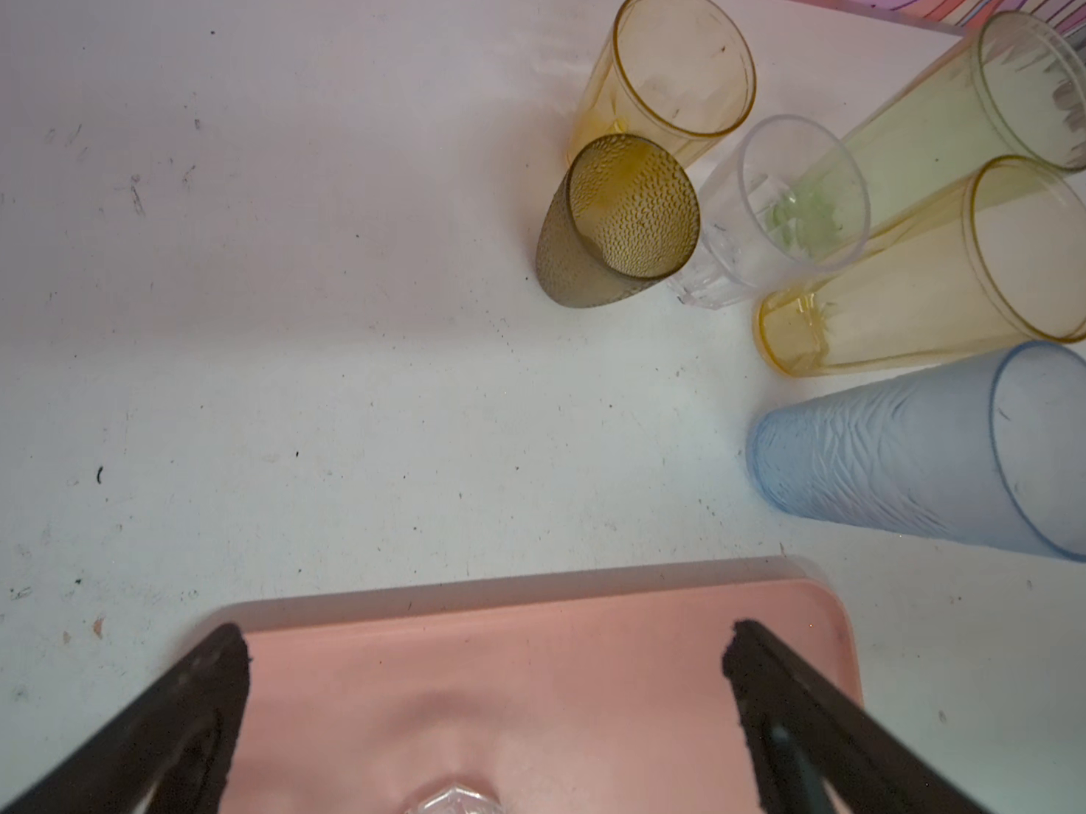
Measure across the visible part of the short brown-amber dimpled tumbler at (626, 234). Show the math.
Physical size ≈ 7.2 cm
Edges: (555, 195), (683, 265)
Size in the image = √((683 - 555)² + (265 - 195)²) = 146 px
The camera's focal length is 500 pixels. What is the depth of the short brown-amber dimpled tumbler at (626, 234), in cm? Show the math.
Distance from the camera = focal length · physical size / size in the image = 500 · 7.2 / 146 = 24.7 cm
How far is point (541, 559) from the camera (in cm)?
28.0
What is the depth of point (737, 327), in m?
0.342
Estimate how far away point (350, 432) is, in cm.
26.8
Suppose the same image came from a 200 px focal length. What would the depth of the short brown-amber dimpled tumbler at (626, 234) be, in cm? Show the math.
Distance from the camera = focal length · physical size / size in the image = 200 · 7.2 / 146 = 9.9 cm
